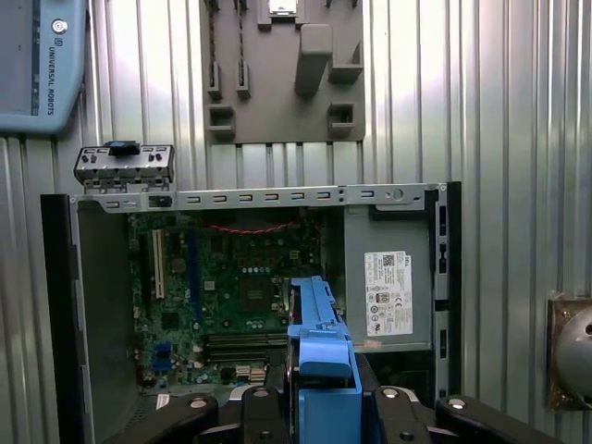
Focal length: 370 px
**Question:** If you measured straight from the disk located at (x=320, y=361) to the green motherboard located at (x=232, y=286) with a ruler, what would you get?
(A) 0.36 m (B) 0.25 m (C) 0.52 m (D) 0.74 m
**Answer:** A

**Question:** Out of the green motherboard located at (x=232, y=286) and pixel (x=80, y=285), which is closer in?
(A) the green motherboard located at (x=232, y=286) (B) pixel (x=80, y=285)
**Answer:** B

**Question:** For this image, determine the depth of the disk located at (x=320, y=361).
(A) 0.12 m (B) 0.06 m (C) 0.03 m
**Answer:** A

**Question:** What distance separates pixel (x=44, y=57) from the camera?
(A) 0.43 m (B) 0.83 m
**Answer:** A

